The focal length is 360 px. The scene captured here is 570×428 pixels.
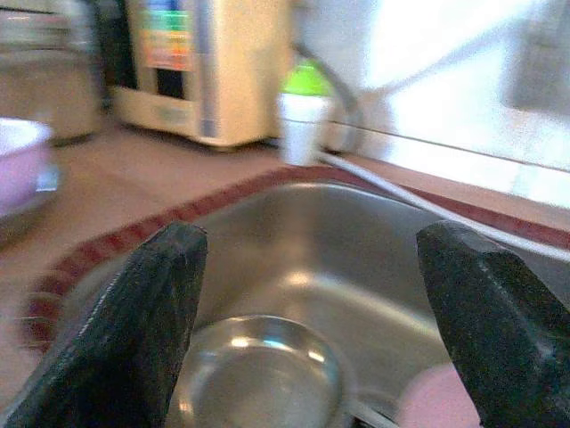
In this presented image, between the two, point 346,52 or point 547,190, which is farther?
point 346,52

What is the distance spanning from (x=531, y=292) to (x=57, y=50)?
48.2 centimetres

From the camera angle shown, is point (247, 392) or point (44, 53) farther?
point (44, 53)

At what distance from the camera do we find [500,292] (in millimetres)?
66

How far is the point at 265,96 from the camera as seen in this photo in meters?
0.433

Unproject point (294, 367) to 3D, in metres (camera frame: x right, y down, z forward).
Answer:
(0.009, 0.144, 0.328)

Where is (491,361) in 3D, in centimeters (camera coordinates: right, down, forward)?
(3.9, 2.9, 6.7)

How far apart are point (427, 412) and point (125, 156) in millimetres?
385

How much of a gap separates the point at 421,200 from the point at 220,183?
20.4 centimetres

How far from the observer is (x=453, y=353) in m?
0.080

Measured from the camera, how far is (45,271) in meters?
0.218

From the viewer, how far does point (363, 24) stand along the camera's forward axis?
0.426 meters

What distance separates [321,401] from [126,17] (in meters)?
0.461

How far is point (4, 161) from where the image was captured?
8.55 inches

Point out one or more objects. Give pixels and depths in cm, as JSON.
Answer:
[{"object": "steel bowl", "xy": [267, 374], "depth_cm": 32.6}]

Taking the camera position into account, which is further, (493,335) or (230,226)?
(230,226)

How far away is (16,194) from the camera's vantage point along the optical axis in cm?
23.4

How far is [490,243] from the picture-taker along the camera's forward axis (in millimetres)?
79
